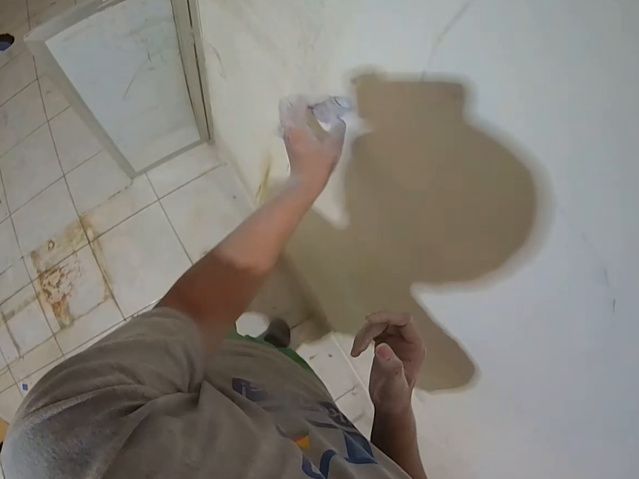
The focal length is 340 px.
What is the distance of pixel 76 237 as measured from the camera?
3.968ft

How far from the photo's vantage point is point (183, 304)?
382 millimetres

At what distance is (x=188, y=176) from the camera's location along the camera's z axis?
1.399 metres

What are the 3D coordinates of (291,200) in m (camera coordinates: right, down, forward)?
(-0.037, -0.053, 0.453)

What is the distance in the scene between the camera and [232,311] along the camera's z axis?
41.4 centimetres

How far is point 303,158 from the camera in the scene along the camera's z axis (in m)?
0.447

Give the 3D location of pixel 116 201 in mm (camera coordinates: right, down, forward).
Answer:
(-891, -166, 1293)

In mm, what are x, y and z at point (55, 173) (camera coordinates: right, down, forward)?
(-1257, -320, 1232)

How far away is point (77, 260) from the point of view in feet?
3.931

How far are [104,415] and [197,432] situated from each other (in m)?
0.071

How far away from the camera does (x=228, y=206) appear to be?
1.420m

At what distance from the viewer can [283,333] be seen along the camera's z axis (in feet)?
4.393

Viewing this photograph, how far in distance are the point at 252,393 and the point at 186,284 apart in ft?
0.512

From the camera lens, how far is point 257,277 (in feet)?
1.397

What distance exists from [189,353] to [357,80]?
15.10 inches
